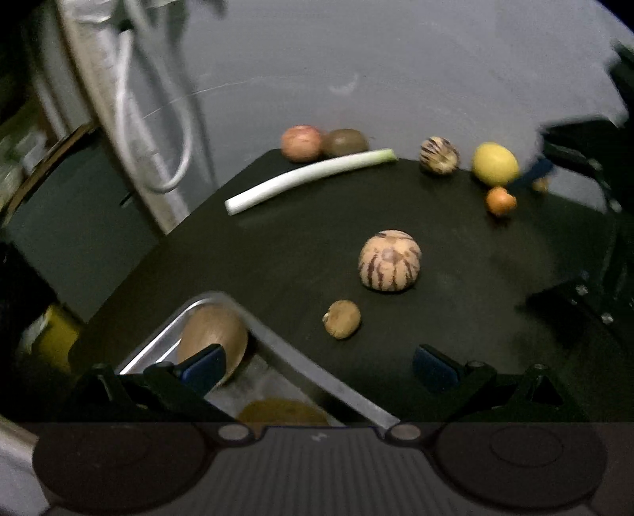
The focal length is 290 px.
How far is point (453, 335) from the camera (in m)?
0.211
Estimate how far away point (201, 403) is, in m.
0.074
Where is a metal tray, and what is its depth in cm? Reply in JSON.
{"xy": [272, 370], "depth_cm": 22.0}
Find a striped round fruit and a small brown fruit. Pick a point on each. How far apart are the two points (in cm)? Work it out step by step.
Striped round fruit: at (390, 257), depth: about 22.1 cm
Small brown fruit: at (342, 319), depth: about 21.4 cm
Difference in the image plane: about 6.0 cm
Depth difference = 22.1 - 21.4 = 0.7 cm
Distance = sqrt(difference in the image plane^2 + depth difference^2) = sqrt(6.0^2 + 0.7^2) = 6.0 cm
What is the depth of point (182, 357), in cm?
19.5
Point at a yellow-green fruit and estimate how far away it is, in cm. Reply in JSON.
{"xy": [496, 165], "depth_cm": 29.0}
